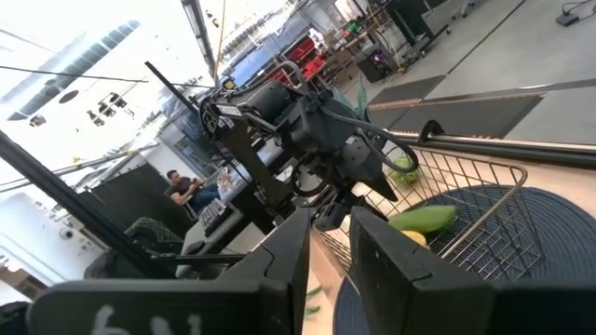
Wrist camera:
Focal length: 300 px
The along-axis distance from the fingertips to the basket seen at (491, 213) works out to 0.169 meters.
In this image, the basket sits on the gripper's right.
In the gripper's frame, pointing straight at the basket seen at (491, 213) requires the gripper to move down.
